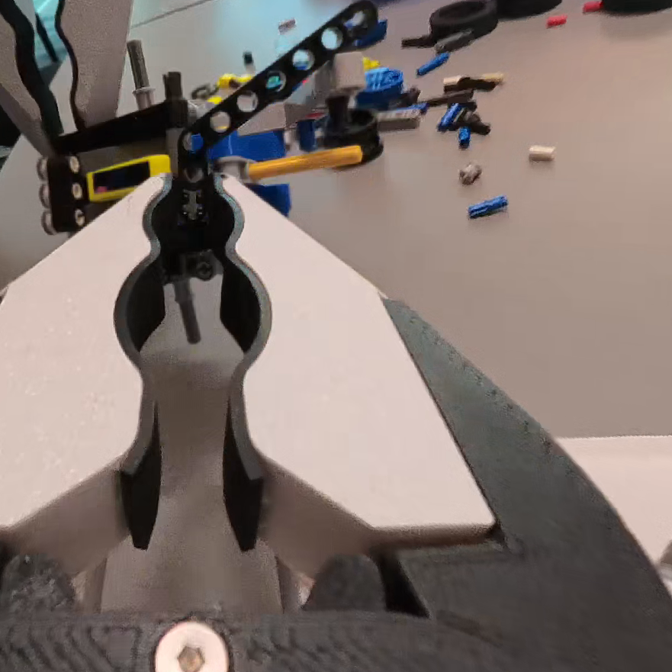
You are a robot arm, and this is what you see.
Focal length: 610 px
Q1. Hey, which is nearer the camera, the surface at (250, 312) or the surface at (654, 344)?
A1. surface at (250, 312)

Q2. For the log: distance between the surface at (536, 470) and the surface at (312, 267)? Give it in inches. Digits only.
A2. 1.7

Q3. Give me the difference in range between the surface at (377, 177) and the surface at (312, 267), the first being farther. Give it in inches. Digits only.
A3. 8.7

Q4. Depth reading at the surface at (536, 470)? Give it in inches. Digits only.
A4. 3.2

